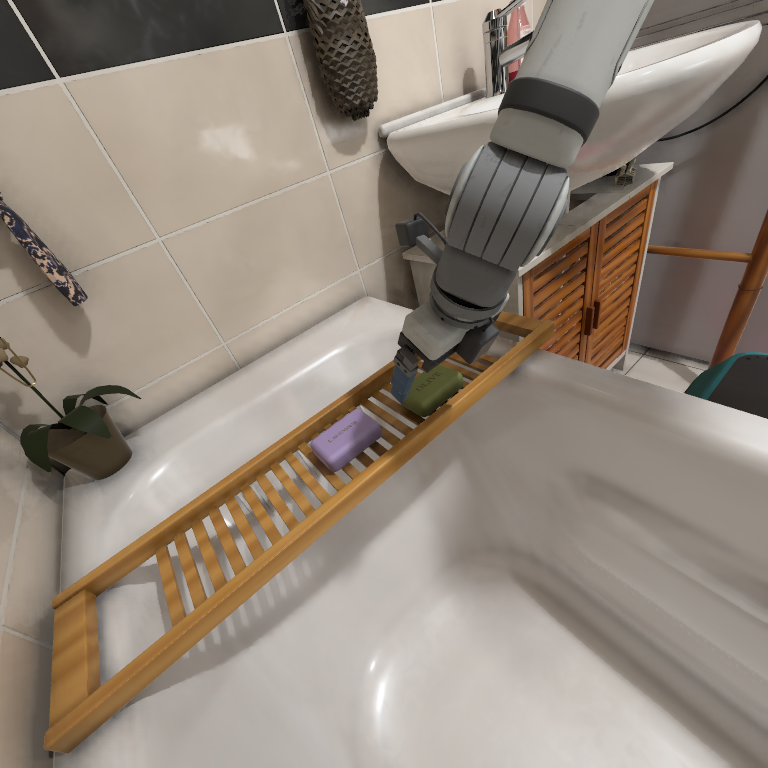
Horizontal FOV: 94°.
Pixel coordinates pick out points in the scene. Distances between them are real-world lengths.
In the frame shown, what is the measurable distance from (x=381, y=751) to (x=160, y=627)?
0.395m

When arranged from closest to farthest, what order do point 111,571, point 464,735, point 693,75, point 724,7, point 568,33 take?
point 568,33 → point 111,571 → point 693,75 → point 464,735 → point 724,7

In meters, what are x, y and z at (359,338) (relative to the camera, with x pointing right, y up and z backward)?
(-0.048, 0.089, -0.705)

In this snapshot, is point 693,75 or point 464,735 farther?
point 464,735

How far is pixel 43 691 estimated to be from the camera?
324mm

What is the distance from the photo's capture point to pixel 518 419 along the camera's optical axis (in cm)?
55.6

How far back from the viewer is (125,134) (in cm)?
50.4

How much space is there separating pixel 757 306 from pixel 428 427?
114.1cm

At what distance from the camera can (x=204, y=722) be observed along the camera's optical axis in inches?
14.36

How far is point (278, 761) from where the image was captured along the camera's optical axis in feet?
1.358

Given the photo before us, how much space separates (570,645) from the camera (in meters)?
0.588

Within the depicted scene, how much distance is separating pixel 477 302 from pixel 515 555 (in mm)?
582

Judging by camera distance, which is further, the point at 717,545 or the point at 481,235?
the point at 717,545

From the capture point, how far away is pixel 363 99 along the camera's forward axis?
0.629 m

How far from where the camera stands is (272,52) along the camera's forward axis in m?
0.575

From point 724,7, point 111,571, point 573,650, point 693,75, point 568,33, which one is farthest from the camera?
point 724,7

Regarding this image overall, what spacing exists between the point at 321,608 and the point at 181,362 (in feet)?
1.633

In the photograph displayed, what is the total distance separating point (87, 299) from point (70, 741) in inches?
20.67

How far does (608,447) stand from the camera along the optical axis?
0.452 meters

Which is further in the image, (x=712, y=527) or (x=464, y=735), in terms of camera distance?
(x=464, y=735)

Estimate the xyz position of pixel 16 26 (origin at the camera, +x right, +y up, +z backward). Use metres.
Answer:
(-0.427, 0.416, -0.417)

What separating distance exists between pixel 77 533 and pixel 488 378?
0.586m

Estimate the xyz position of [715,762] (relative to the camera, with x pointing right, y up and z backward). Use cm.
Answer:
(42.6, -48.7, -46.1)
